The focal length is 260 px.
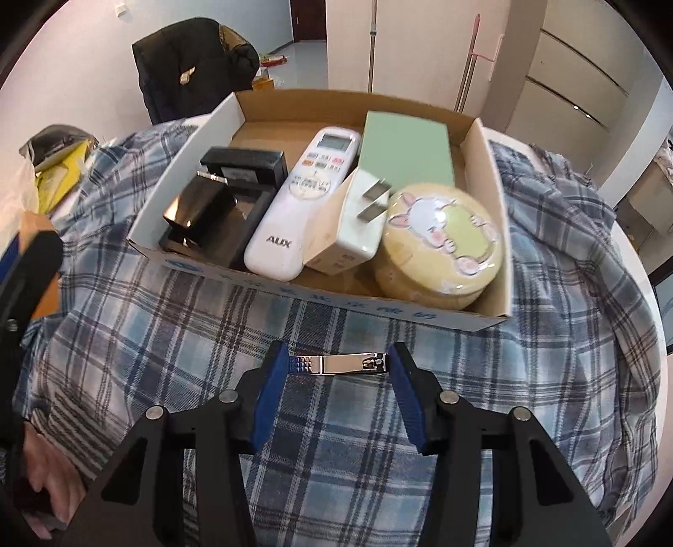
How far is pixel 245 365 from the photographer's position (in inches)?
5.56

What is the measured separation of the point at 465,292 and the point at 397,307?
1.36 inches

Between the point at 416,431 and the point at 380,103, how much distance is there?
239mm

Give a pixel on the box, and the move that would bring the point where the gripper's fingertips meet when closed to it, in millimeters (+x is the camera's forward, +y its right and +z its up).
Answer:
(484, 320), offset (-13, 75, 16)

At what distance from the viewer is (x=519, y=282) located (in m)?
0.15

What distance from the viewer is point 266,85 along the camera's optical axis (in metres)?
1.58

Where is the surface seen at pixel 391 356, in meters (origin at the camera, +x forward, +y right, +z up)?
(0.116, 0.026, -0.035)

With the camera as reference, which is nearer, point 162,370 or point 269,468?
point 269,468

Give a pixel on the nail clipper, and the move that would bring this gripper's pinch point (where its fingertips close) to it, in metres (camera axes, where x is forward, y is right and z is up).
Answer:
(339, 364), offset (-0.003, 0.001, -0.006)

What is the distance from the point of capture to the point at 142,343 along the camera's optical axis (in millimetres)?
144

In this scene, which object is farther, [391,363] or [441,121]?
[441,121]

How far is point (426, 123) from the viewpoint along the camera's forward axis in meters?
0.18

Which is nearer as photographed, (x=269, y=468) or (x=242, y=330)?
(x=269, y=468)

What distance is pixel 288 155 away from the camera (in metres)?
0.20

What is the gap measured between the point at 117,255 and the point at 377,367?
0.24 m

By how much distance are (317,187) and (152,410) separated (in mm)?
160

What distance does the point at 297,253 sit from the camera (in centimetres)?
15.3

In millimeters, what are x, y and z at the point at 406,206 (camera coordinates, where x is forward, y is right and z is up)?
(126, 36, 38)

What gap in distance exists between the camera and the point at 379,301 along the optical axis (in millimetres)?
119
